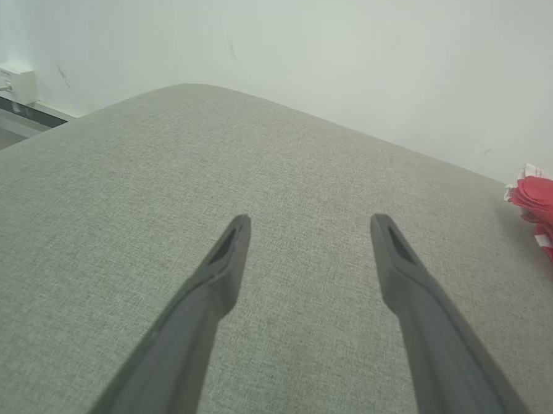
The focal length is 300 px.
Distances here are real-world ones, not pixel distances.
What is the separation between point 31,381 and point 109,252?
0.083m

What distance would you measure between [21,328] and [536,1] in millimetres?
755

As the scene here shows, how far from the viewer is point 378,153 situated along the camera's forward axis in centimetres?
39.5

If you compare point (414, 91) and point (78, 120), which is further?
point (414, 91)

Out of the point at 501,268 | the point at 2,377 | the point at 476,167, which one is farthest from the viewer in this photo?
the point at 476,167

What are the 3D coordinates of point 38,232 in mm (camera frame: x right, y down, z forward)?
(-166, 18, 219)

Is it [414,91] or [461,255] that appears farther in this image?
[414,91]

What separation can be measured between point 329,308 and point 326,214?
0.093 metres

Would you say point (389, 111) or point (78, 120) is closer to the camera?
point (78, 120)

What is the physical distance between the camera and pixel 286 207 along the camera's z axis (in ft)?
0.879

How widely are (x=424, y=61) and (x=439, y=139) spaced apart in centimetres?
15.9

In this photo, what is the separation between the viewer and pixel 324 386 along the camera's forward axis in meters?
0.168

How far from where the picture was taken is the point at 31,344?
6.63 inches

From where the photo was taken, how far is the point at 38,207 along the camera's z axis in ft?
0.774

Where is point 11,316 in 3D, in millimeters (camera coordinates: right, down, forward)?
(-152, 63, 177)

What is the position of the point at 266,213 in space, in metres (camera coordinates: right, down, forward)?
(-0.007, 0.006, 0.259)

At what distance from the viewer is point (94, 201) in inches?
9.71

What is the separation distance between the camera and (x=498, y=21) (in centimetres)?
47.0

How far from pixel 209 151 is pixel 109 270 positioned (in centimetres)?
16.0

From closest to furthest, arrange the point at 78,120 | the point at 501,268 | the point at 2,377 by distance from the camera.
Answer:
the point at 2,377
the point at 501,268
the point at 78,120

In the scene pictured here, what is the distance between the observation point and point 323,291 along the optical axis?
0.693 ft

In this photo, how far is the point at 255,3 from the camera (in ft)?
1.901

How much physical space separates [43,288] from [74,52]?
2.582 ft
